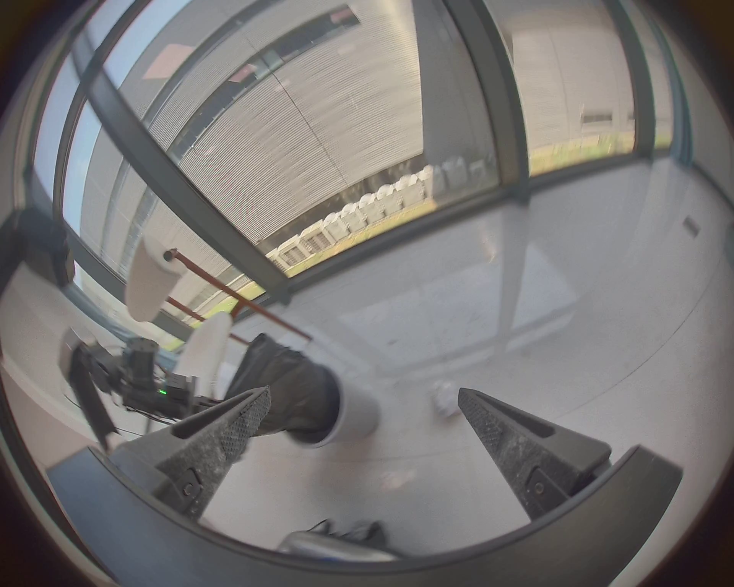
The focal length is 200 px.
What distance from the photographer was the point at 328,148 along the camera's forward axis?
0.751 meters

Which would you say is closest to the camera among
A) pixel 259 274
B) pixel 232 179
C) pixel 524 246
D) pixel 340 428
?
pixel 340 428

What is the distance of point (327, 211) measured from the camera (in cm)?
97.7

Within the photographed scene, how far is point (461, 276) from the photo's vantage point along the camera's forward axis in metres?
0.750

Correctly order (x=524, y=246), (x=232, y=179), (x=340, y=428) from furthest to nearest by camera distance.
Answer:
(x=232, y=179)
(x=524, y=246)
(x=340, y=428)

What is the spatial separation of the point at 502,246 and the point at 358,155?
74.6 cm

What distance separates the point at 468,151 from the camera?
761mm

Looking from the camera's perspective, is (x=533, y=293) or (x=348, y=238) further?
(x=348, y=238)

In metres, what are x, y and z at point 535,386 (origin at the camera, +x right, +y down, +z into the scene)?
(0.475, 0.258, 0.415)

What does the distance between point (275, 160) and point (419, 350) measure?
1014mm

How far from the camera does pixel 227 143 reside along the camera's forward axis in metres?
0.657

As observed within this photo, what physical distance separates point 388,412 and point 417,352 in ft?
0.726

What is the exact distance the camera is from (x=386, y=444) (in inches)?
20.61

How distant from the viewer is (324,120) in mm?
660

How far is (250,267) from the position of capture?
1014 millimetres

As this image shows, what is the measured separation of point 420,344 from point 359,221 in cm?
70.8

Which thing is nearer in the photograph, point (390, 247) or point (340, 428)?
point (340, 428)

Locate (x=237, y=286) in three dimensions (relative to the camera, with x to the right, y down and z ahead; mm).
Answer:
(-914, -61, 1272)

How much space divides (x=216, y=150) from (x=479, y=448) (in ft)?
4.945

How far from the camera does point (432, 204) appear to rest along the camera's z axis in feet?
3.169

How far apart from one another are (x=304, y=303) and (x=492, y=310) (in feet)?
3.119

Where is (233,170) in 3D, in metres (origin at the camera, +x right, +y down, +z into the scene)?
(-0.643, -0.603, 0.759)
